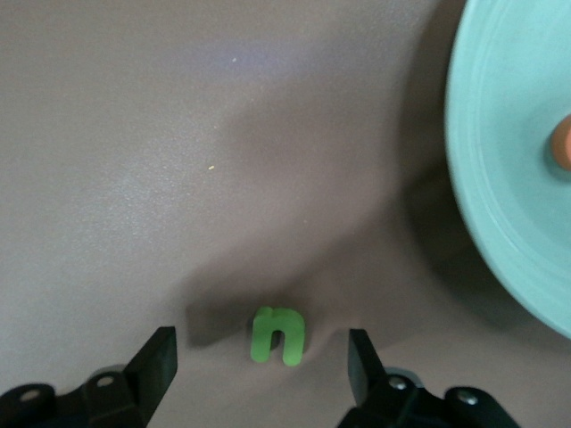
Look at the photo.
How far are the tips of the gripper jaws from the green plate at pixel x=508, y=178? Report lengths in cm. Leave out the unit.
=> 12.6
